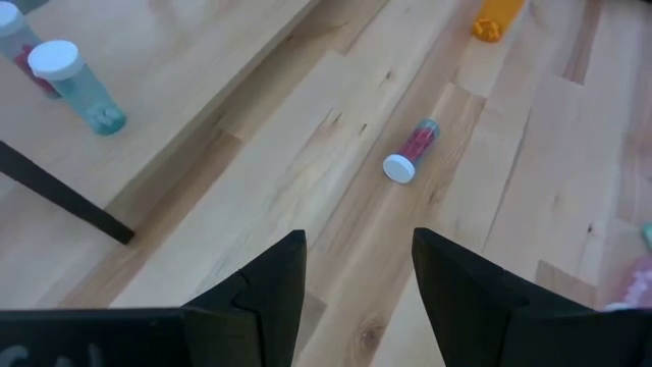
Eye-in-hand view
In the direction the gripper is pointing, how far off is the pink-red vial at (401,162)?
166 millimetres along the approach axis.
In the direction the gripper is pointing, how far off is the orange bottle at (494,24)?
318 millimetres along the approach axis.
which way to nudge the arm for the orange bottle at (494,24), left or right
Pretty sure it's right.
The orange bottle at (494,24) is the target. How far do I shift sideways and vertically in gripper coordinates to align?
You'd move 178 millimetres right and 102 millimetres up.
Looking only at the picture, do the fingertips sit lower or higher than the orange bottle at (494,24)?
The fingertips are lower in the picture.
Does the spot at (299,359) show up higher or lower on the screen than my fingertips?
The spot at (299,359) is lower in the 2D image.
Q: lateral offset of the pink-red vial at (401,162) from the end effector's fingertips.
Probably 49 millimetres right.
